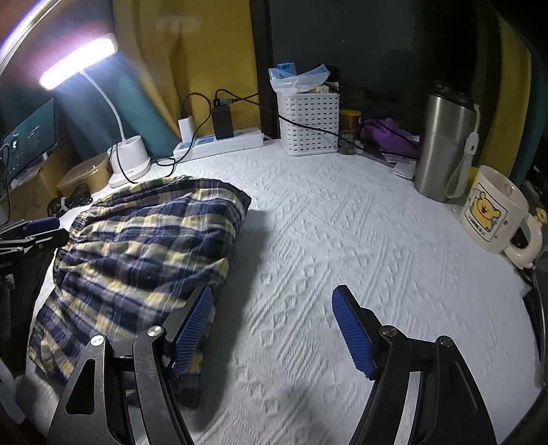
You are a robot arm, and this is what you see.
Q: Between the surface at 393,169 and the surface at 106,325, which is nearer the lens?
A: surface at 106,325
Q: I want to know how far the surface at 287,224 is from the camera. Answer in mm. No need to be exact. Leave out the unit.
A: 232
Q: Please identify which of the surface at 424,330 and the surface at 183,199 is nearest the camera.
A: surface at 424,330
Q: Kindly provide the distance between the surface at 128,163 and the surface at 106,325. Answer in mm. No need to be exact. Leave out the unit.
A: 381
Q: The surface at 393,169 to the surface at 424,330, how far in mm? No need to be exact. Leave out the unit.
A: 254
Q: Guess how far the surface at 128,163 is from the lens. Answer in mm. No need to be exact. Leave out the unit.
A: 369
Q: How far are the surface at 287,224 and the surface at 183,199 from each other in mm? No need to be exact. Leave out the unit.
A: 116
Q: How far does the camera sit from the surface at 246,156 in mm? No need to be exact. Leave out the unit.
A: 368
